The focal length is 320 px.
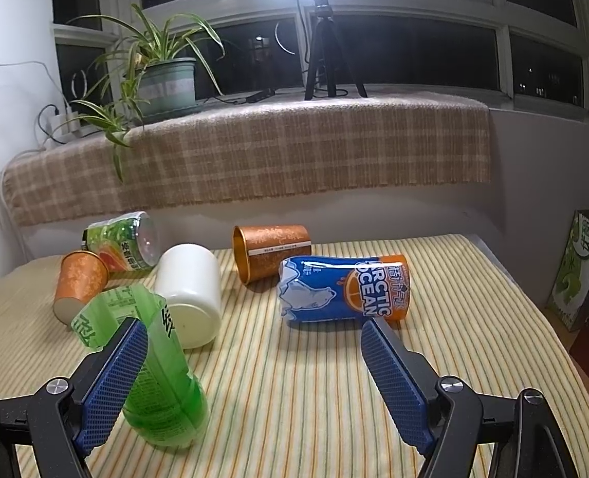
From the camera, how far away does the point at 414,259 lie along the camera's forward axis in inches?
15.99

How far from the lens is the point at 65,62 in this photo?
0.65 meters

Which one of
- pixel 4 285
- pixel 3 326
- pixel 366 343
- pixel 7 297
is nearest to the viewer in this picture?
pixel 366 343

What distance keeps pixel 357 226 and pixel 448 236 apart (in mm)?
148

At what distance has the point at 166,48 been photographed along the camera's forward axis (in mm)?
488

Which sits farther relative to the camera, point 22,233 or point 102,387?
point 22,233

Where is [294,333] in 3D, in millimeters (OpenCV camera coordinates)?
(2, 94, 306)

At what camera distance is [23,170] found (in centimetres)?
43.6

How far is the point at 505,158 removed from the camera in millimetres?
445

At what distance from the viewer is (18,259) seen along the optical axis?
502 mm

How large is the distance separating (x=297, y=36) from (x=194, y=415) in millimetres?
1213

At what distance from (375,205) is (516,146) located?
288 millimetres

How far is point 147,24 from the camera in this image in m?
0.46

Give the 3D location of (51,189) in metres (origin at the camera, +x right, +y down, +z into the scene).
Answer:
(-0.449, -0.094, 0.456)

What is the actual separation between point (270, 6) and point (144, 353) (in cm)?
121.1

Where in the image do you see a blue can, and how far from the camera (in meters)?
[345, 288], 0.284 meters

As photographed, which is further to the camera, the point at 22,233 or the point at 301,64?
the point at 301,64

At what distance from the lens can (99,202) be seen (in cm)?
47.4
